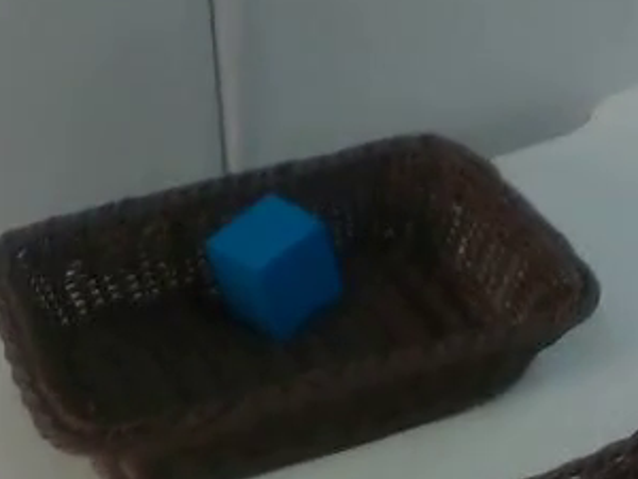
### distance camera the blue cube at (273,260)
about 27.0 inches

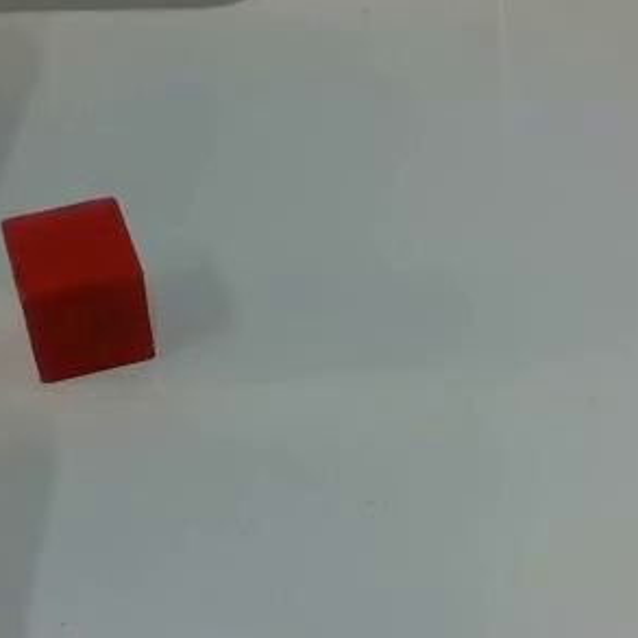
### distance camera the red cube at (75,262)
about 20.4 inches

